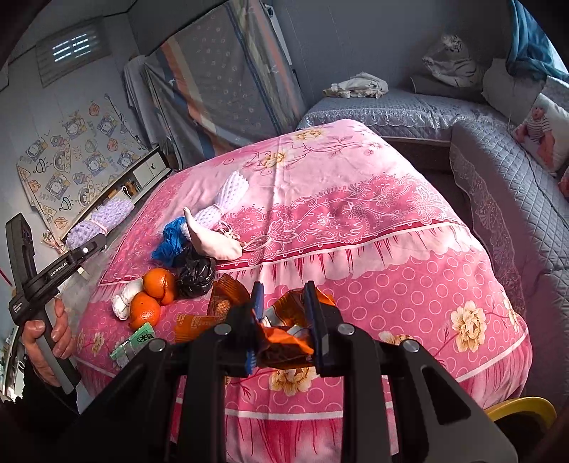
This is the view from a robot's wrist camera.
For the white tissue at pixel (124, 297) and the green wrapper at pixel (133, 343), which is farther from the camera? the white tissue
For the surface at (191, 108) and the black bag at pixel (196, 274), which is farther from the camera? the surface at (191, 108)
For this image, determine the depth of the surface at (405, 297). 18.2cm
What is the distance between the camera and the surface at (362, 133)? 49.5cm
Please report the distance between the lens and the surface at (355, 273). 22.3cm
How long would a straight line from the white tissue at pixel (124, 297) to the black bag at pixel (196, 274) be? 15.2cm
